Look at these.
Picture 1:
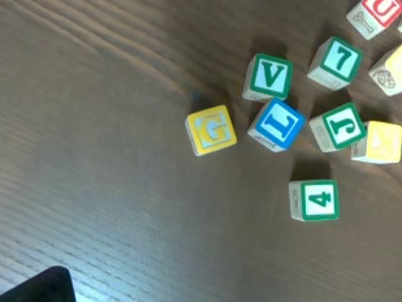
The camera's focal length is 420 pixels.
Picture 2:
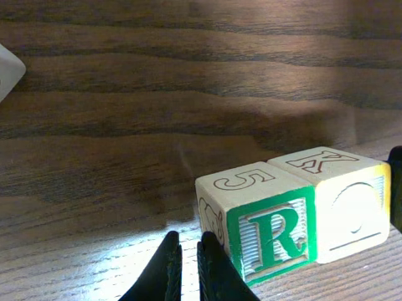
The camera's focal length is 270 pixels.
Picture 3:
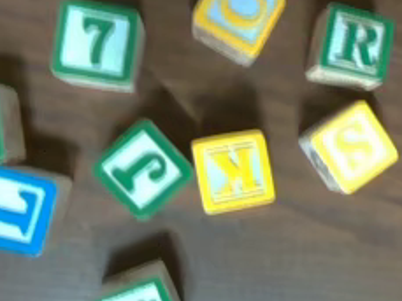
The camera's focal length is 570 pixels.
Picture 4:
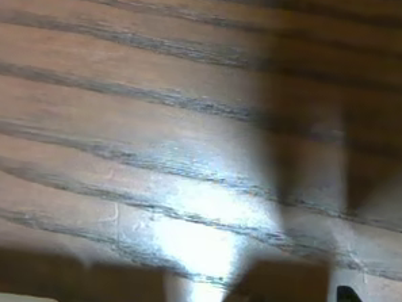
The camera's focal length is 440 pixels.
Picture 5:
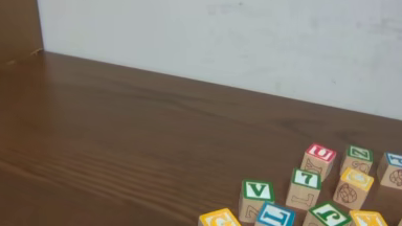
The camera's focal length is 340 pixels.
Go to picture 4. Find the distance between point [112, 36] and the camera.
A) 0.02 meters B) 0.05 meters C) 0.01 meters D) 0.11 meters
D) 0.11 meters
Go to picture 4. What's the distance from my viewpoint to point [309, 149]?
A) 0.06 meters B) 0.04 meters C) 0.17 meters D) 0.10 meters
D) 0.10 meters
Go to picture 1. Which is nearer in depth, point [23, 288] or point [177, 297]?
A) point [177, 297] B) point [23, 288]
B) point [23, 288]
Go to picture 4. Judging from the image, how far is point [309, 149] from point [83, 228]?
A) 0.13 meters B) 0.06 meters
B) 0.06 meters
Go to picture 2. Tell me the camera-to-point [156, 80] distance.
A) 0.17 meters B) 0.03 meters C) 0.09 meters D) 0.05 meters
C) 0.09 meters
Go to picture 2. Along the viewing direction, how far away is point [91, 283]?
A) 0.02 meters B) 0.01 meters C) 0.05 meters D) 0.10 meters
D) 0.10 meters
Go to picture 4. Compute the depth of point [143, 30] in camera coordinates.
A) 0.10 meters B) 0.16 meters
A) 0.10 meters
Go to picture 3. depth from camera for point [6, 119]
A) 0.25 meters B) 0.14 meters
A) 0.25 meters
